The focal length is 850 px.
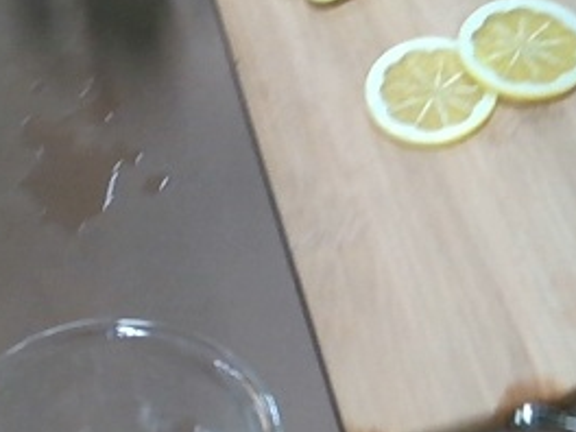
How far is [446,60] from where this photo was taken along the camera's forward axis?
39.5 cm

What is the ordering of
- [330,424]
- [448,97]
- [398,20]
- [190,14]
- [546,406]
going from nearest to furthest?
1. [546,406]
2. [330,424]
3. [448,97]
4. [398,20]
5. [190,14]

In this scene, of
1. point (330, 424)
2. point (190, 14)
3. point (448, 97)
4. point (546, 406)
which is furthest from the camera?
point (190, 14)

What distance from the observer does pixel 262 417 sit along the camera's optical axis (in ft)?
0.626

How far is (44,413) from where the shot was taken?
184 millimetres

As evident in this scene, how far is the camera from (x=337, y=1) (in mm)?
429

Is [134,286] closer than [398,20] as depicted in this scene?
Yes

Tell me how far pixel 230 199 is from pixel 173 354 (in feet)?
0.659

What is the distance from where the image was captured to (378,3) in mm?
423

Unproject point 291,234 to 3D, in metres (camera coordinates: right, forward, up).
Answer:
(0.001, 0.369, -0.008)

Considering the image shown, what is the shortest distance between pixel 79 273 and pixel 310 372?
0.123m

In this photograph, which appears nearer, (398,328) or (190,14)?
(398,328)

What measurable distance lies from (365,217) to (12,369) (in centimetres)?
20.3

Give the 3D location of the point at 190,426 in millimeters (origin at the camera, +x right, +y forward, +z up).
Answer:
(-22, 188, -47)

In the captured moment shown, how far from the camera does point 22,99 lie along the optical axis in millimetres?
460

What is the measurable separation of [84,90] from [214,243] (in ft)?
0.420

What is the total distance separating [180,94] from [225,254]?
3.94 inches

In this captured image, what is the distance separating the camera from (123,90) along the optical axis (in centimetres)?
44.9

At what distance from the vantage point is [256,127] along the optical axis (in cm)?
40.1

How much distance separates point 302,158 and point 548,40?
0.393 ft

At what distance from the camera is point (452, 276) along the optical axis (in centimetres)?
34.7

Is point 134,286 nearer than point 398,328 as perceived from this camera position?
No

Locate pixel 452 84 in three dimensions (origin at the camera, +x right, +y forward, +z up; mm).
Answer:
(72, 388, 59)
